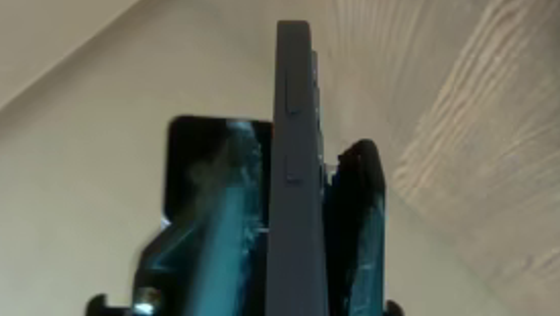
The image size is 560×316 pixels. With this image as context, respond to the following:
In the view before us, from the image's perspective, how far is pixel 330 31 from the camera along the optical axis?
636 millimetres

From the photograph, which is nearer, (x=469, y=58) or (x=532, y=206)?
(x=469, y=58)

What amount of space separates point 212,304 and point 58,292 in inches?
30.76

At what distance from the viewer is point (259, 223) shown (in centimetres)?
13.0

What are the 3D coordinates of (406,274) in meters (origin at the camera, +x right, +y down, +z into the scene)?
(0.165, 0.151, 0.845)

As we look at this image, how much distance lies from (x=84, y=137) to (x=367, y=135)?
38.4cm

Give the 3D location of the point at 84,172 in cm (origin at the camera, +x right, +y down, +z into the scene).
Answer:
(-25.7, 2.1, 89.3)

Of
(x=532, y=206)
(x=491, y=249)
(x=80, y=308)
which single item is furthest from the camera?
(x=80, y=308)

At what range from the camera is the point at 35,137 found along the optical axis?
0.909 m

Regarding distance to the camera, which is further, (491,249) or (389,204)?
(389,204)

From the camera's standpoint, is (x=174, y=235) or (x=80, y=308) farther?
(x=80, y=308)

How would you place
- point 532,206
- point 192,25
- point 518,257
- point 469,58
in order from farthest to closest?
point 192,25 → point 518,257 → point 532,206 → point 469,58

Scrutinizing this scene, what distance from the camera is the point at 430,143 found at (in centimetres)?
63.0

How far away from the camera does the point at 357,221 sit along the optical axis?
0.132 meters

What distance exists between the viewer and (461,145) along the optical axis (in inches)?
22.63

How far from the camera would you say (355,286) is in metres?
0.132

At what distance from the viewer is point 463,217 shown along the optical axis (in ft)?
2.307

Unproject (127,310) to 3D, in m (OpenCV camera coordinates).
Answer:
(-0.046, 0.047, 0.201)

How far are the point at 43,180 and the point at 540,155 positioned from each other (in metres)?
0.656

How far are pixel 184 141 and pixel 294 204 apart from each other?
12.9 centimetres

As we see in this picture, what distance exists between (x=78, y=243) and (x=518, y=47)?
0.643m

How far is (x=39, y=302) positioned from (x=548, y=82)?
69.1cm

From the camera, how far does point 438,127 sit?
1.928 ft
